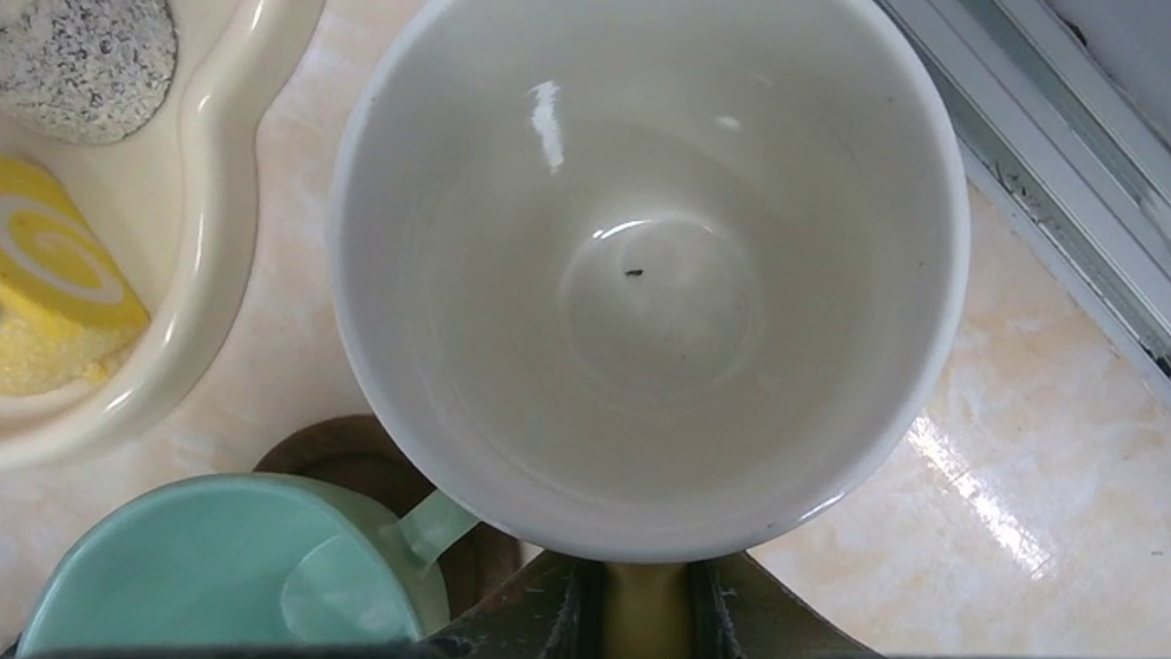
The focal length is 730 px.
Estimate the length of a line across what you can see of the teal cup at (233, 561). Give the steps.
Physical size ≈ 7.8 cm
Edge pixels: (57, 568), (437, 553)
Size in pixels = sqrt((437 - 57)^2 + (568 - 553)^2) = 380 px
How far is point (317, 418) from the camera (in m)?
0.21
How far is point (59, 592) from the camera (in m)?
0.15
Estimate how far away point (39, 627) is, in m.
0.15
